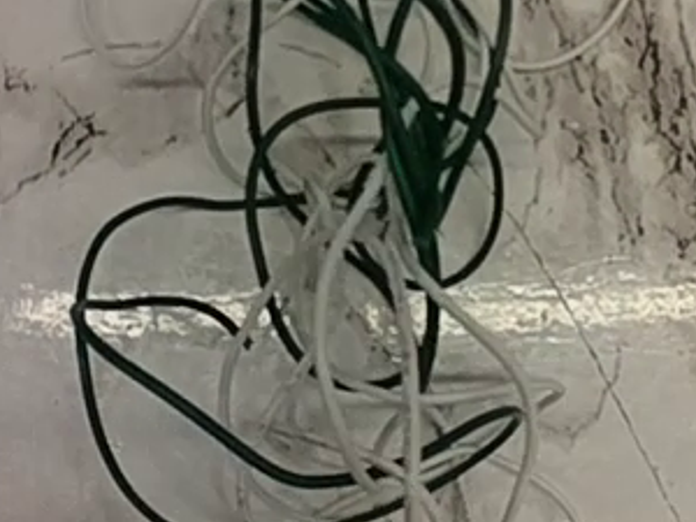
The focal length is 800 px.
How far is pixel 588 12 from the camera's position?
6.63 inches

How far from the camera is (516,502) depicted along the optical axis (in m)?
0.160

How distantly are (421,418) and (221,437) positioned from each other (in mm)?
40

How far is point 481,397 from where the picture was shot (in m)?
0.161

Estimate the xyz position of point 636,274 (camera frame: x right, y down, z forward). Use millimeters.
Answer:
(62, 4, 164)

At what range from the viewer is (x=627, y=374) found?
0.534 ft

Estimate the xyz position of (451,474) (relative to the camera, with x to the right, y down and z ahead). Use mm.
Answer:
(21, 44, 160)

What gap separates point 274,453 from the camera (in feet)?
0.523

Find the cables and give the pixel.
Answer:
(411,142)

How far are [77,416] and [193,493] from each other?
2.8 cm

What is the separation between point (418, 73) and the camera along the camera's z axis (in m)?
0.166

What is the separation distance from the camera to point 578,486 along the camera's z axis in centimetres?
16.1

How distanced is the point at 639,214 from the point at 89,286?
0.118 m

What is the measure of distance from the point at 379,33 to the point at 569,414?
0.090 m

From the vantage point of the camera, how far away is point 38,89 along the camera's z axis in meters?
0.164
